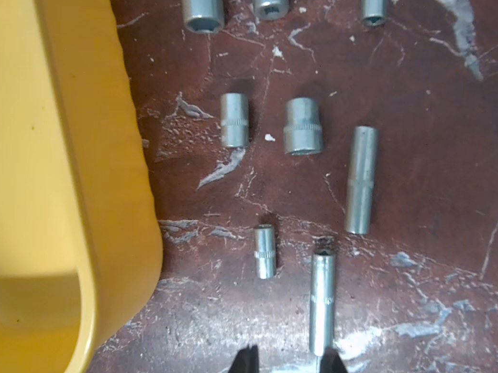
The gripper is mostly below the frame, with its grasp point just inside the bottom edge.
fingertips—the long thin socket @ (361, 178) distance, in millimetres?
Something like 82 millimetres.
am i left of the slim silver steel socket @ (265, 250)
No
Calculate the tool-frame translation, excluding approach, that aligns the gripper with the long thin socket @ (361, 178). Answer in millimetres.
Shift 34 millimetres right and 22 millimetres up.
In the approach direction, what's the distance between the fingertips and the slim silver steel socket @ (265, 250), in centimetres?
6.8 centimetres forward.
